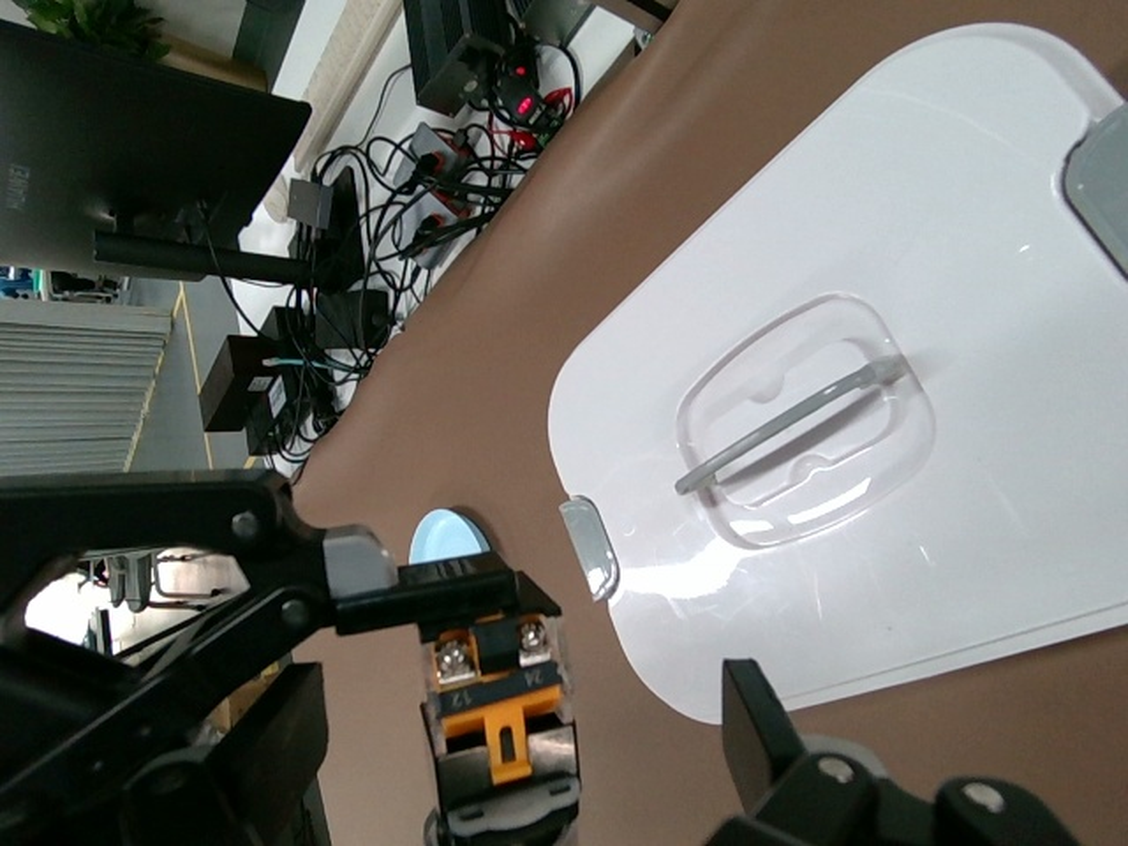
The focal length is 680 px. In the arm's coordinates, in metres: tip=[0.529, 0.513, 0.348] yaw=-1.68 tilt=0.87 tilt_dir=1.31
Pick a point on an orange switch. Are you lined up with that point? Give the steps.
Orange switch: pixel (503, 697)
Spot straight below the gripper: (885, 561)
Offset right in the picture: about 0.022 m (measured parallel to the ground, though from here the point appears left of the landing spot)
Offset up in the picture: about 0.007 m (measured parallel to the ground, though from here the point appears below the landing spot)
Picture right, in the arm's axes = (cos(yaw), sin(yaw)) = (cos(-1.68), sin(-1.68)) = (-0.109, -0.994)
Picture up, in the arm's axes = (-sin(yaw), cos(yaw)) = (0.994, -0.109)
Move = offset right * picture right + offset up * picture up = 0.022 * (-0.109, -0.994) + 0.007 * (0.994, -0.109) = (0.005, -0.023) m
Target = tip + move = (0.529, 0.513) + (0.005, -0.023) = (0.534, 0.490) m
Length of the move = sqrt(0.005^2 + (-0.023)^2) = 0.024 m
Lined up (within 0.02 m)? 0.024 >= 0.02, so no
